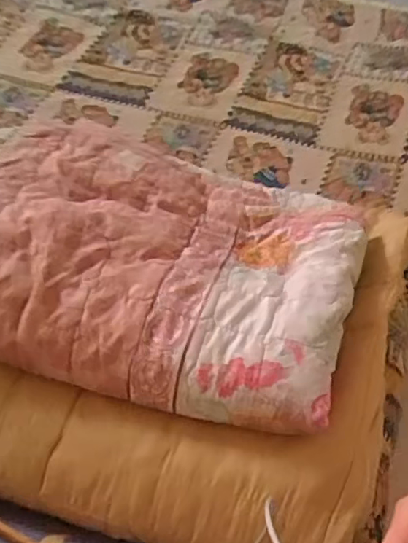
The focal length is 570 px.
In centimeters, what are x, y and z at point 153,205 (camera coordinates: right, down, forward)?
(-6.8, -8.3, 83.1)

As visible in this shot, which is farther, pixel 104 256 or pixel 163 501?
pixel 104 256

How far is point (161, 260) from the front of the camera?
0.75 meters

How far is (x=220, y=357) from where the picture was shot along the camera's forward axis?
25.49 inches

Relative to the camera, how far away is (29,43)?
1.75 meters

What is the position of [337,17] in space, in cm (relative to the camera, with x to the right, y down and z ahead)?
(39.7, -71.9, 186.6)

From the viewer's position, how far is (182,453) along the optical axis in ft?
2.13

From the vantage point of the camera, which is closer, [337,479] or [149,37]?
[337,479]

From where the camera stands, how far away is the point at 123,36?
1.83 m

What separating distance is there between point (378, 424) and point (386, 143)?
0.92m

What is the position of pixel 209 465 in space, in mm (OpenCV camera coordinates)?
(6, 227, 641)

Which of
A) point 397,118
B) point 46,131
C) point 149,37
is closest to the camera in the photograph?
point 46,131

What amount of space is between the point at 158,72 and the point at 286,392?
4.152ft

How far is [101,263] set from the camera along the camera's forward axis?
717 mm

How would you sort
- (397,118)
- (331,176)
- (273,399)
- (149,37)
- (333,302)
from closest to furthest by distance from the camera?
(273,399)
(333,302)
(331,176)
(397,118)
(149,37)

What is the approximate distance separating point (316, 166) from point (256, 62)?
467mm

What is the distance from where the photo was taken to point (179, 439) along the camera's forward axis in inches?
25.79

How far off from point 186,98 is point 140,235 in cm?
93.0

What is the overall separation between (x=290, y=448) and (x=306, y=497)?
61 mm

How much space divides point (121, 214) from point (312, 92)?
1024mm

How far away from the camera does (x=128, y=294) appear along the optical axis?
2.262ft

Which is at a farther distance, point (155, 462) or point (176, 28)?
point (176, 28)

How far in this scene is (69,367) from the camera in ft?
2.21
